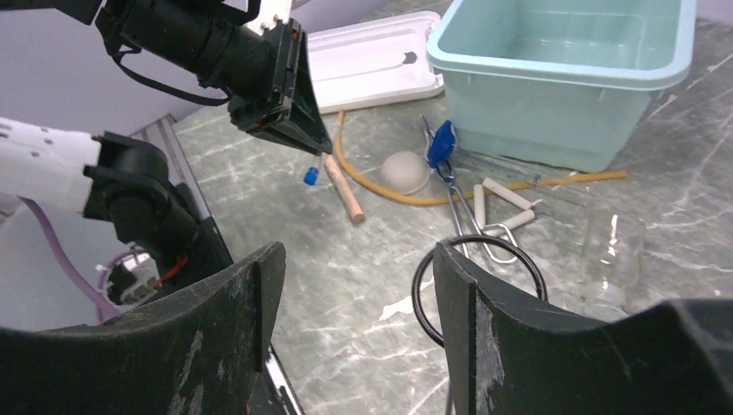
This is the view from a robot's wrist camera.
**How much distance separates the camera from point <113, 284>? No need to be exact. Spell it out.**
eighteen inches

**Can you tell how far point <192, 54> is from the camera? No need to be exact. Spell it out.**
eleven inches

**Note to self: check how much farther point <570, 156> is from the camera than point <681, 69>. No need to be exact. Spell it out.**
five inches

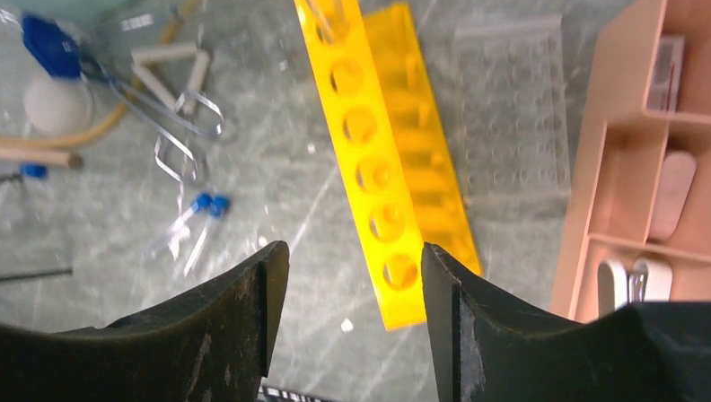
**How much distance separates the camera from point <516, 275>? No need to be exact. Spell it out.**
thirteen inches

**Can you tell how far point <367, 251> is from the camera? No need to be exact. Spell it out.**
ten inches

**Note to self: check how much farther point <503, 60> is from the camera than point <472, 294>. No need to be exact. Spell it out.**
nine inches

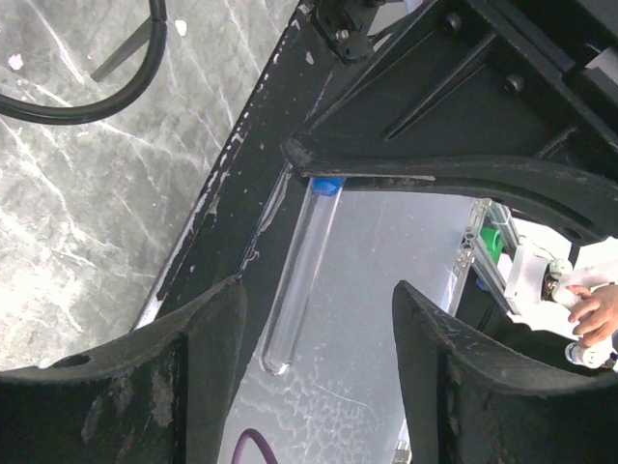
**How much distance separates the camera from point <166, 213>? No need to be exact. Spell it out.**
twelve inches

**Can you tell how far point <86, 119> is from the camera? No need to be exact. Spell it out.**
six inches

